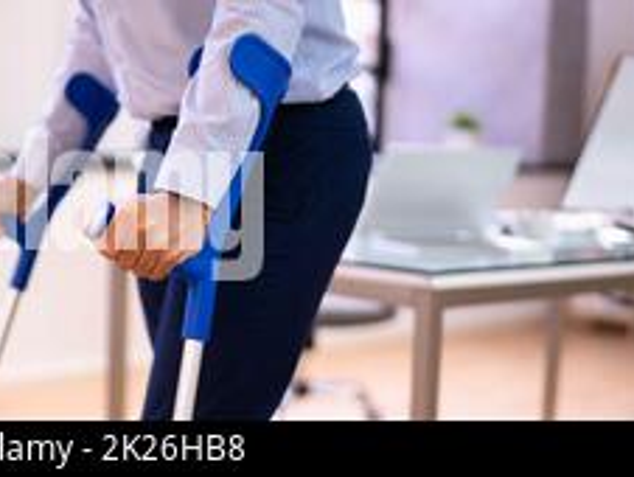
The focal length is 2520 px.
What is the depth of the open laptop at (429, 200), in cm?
427.1
